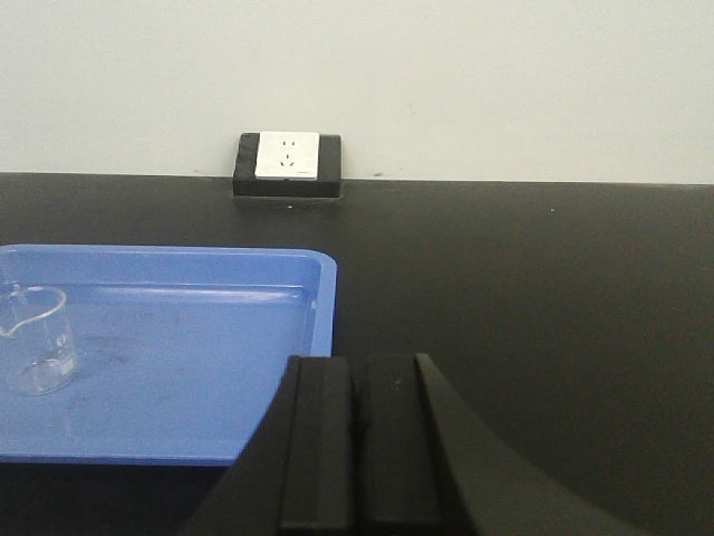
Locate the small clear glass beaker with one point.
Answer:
(37, 341)

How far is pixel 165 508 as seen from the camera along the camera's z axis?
1.011 ft

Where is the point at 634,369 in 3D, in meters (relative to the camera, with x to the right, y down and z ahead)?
(0.214, 0.093, 0.436)

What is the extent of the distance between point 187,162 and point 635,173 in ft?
2.304

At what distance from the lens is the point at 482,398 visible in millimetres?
403

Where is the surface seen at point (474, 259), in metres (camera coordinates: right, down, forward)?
(0.126, 0.011, 0.609)

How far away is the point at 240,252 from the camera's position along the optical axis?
53.3 centimetres

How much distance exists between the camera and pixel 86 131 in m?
0.843

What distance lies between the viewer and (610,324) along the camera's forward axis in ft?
1.621

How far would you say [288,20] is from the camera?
77.7cm

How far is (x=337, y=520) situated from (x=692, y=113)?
94.8 cm

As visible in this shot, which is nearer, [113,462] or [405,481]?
[405,481]

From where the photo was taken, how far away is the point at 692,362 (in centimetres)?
44.6

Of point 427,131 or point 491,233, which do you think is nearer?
point 491,233

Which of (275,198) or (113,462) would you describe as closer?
(113,462)

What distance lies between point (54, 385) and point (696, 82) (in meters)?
0.894

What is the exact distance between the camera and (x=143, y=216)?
68.9cm

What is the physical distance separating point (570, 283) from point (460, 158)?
1.166 ft

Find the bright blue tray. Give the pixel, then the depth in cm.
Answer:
[201, 336], 45.9 cm
